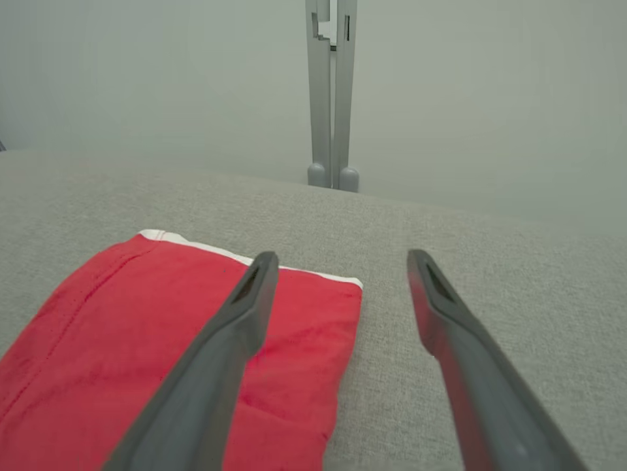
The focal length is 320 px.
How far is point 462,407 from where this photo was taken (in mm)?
66

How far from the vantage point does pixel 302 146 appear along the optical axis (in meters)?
0.666

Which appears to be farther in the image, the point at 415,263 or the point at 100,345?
the point at 100,345

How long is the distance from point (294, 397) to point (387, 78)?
20.77 inches

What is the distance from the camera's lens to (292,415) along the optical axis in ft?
0.478

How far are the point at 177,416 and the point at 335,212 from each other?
0.287 meters

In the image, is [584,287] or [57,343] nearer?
[57,343]

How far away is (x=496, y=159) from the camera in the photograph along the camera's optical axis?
0.556 meters

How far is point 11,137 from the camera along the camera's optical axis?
3.042ft

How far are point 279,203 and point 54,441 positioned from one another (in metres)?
0.253

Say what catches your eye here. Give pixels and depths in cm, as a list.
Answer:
- garment (108, 366): 16.3 cm

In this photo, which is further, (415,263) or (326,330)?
(326,330)

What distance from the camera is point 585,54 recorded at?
423 millimetres

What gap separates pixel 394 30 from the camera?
485 millimetres

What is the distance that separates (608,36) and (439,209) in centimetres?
36.4

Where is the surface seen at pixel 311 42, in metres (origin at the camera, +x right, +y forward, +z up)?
(-0.002, 0.537, 0.324)

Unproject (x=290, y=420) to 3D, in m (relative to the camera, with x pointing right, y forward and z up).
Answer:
(-0.010, 0.144, -0.083)

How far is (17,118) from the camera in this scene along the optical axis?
0.871 meters
